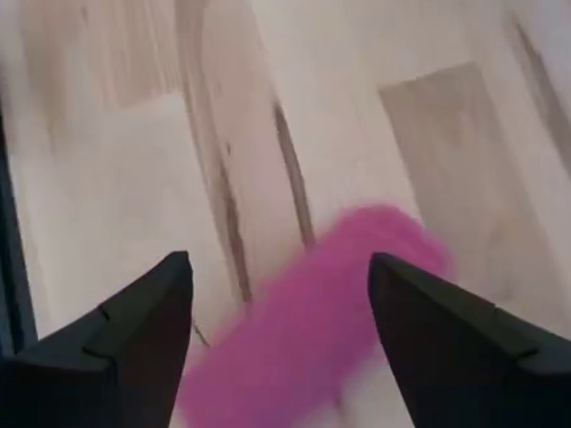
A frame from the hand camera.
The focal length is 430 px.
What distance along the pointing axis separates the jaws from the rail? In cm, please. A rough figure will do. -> 10 cm
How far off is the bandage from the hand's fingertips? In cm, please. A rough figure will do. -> 8 cm
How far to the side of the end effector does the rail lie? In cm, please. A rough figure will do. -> 14 cm left
